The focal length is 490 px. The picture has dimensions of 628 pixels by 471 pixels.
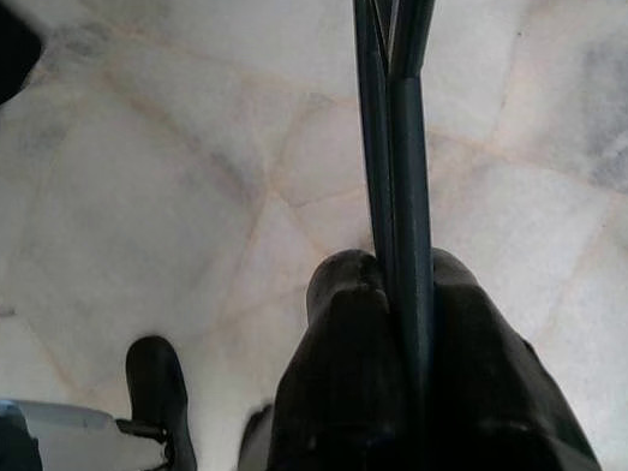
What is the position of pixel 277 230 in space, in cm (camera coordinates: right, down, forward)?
(-4.7, -0.7, 64.6)

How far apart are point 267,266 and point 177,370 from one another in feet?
0.57

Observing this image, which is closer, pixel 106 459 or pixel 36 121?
pixel 106 459

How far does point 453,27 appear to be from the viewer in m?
0.66

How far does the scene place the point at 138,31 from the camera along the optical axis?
2.248 feet

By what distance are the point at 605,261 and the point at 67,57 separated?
79.8 centimetres

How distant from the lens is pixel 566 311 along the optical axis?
63.2 cm

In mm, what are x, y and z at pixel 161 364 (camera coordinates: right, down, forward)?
(-185, 157, 594)

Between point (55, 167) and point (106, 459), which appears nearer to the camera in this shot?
point (106, 459)

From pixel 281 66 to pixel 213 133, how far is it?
5.25 inches

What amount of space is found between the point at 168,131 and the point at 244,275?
0.743 ft

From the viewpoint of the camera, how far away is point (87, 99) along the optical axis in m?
0.68

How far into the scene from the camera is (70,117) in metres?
0.68

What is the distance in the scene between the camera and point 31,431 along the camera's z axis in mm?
324

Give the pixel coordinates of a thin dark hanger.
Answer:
(398,84)

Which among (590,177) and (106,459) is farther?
(590,177)

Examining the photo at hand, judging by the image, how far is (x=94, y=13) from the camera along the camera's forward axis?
2.279 feet

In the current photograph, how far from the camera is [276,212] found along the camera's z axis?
64.8cm
